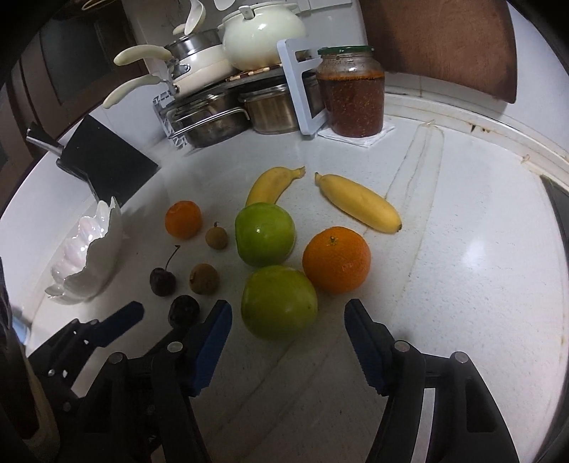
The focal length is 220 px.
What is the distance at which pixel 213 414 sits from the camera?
0.378ft

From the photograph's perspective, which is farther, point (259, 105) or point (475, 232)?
point (259, 105)

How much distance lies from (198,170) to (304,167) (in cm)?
21.1

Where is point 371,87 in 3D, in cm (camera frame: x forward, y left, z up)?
(22.8, -11.5, 21.6)

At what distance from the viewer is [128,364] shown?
0.058m

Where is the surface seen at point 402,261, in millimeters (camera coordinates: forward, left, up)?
(158, -91, -13)

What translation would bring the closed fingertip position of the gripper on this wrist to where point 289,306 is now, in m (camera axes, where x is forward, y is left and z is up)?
(-0.015, 0.000, 0.004)

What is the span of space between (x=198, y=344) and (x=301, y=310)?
2.32 inches

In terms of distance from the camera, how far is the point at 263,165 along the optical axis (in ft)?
1.005

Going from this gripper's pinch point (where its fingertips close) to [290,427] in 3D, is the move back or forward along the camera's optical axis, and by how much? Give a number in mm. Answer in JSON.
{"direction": "back", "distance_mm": 27}

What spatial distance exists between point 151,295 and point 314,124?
1.082 feet

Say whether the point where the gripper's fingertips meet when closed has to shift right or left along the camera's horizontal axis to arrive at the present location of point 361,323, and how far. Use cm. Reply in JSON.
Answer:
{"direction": "right", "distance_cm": 3.2}

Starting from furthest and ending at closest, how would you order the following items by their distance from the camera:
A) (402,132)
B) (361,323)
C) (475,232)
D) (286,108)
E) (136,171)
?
(136,171) > (286,108) > (402,132) > (475,232) > (361,323)

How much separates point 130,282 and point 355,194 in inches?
10.85

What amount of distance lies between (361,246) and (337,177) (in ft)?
0.290

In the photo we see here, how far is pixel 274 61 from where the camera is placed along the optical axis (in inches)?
10.78

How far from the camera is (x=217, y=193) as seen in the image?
0.289 meters

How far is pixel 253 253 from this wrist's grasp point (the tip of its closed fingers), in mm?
51

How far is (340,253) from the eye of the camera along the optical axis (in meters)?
0.136

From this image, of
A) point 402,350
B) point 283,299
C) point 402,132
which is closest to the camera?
point 402,350

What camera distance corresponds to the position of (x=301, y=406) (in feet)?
0.363

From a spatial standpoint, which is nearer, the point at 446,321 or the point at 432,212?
the point at 446,321

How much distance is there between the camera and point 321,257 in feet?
0.456

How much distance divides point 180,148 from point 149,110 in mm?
156

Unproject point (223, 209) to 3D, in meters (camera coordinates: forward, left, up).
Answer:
(0.260, 0.080, 0.044)

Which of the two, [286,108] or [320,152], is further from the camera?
[286,108]

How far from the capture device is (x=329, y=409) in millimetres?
106
